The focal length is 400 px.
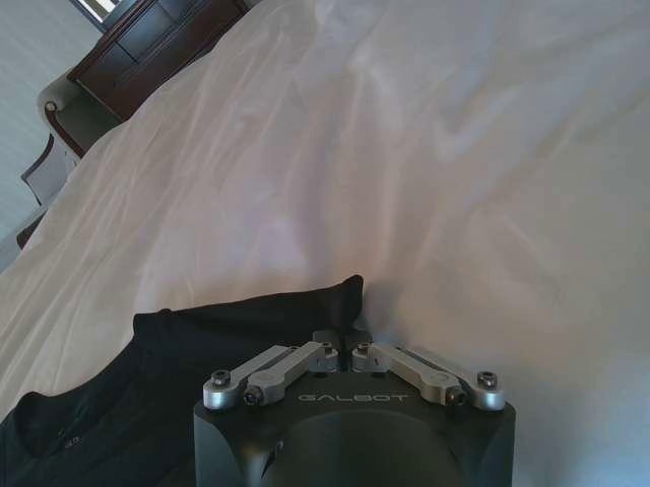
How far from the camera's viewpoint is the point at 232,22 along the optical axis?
2430 mm

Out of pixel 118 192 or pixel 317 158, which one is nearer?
pixel 317 158

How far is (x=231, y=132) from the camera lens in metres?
0.51

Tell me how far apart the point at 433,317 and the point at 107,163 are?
102.0cm

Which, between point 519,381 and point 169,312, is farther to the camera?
point 169,312

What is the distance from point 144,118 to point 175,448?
3.063 ft

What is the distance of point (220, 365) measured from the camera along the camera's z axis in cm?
24.6

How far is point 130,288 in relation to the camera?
1.306 ft

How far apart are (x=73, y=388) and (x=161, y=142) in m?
0.48

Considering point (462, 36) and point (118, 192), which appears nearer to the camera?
point (462, 36)

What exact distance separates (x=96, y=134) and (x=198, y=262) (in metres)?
2.86

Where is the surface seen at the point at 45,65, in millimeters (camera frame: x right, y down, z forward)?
(-1978, -1307, 2820)

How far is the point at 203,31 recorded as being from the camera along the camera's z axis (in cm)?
243.4

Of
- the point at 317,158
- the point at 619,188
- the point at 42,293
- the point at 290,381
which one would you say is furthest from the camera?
the point at 42,293

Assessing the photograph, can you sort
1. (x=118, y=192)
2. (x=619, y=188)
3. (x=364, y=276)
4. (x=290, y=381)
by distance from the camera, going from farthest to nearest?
1. (x=118, y=192)
2. (x=364, y=276)
3. (x=619, y=188)
4. (x=290, y=381)

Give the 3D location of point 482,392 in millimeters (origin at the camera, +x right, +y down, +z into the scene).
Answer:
(47, 43, 116)

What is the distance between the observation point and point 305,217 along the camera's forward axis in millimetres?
303

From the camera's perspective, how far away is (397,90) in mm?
323

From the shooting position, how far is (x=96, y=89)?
2.54 meters

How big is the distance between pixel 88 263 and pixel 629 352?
56.4 cm

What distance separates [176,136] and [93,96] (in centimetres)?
239.3

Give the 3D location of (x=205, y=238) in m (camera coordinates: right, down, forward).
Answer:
(-0.105, -0.008, 0.361)

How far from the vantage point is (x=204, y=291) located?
311 mm
